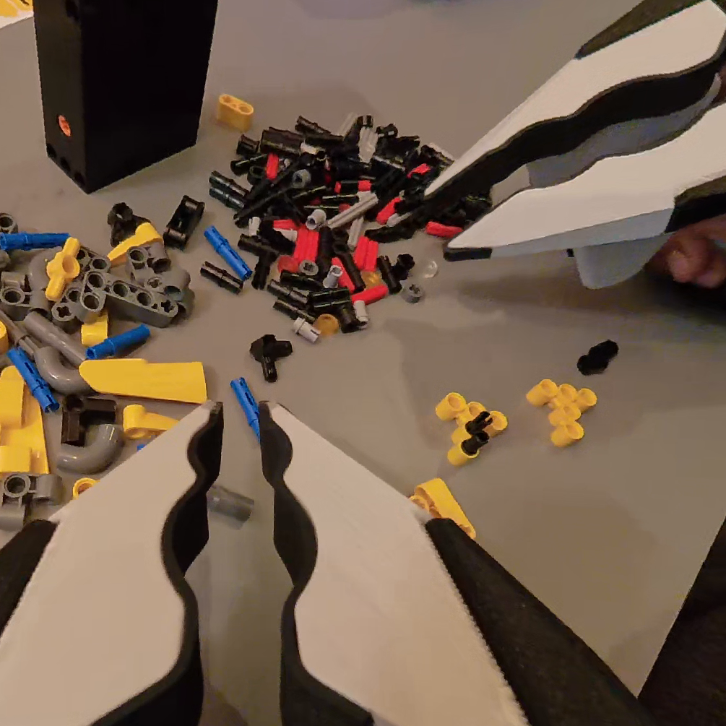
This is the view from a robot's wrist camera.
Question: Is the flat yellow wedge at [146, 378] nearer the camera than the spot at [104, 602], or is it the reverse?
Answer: spot at [104, 602]

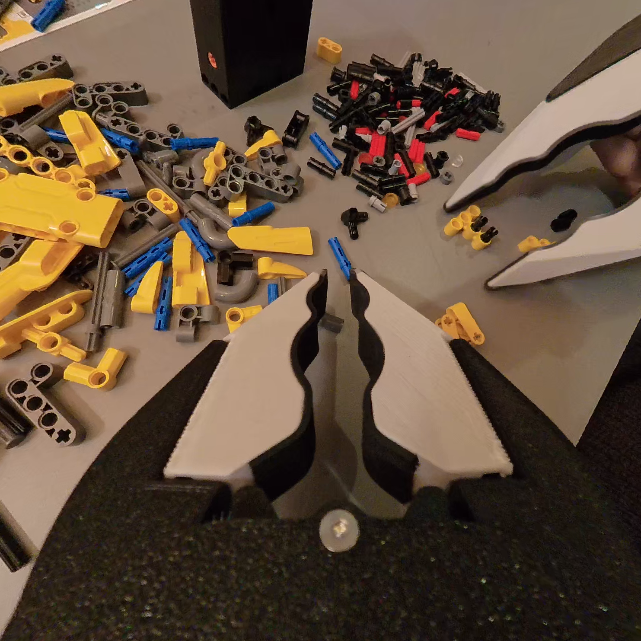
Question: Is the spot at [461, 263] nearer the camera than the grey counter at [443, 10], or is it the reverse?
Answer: spot at [461, 263]

